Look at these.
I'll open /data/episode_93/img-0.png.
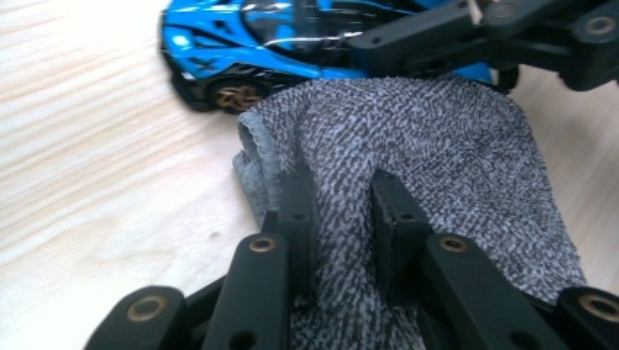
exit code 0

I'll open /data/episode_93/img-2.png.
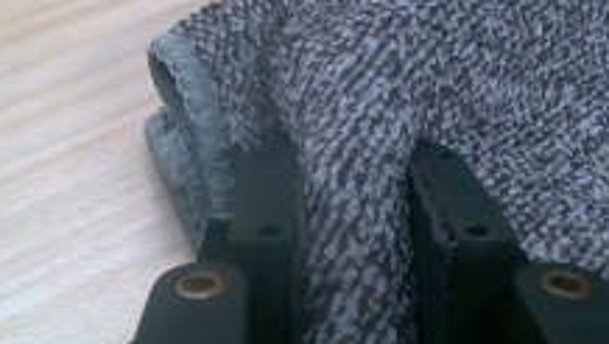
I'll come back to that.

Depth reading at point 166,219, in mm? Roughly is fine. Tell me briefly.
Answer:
Estimated at 120 millimeters.
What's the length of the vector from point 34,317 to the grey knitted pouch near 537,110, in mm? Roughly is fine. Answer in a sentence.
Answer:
They're about 93 millimeters apart.
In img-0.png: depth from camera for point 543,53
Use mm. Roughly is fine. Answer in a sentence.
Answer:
The depth is 87 millimeters.
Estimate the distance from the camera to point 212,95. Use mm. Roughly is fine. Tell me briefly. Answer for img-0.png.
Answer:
Maybe 119 millimeters.
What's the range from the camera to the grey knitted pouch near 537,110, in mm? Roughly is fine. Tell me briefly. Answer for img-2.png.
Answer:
Roughly 96 millimeters.
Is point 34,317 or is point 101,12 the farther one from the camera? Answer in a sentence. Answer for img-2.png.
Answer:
Point 101,12, it's more distant.
